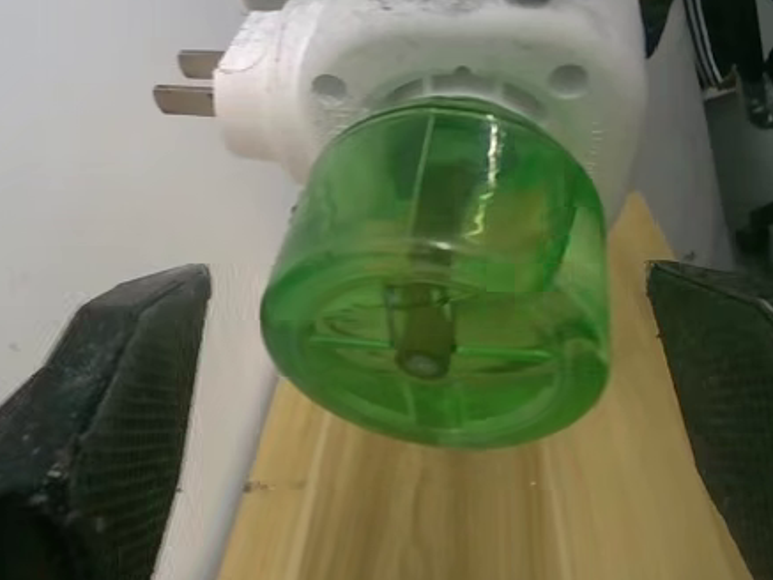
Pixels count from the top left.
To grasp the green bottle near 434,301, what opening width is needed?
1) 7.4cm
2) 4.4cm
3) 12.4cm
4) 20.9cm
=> 2) 4.4cm
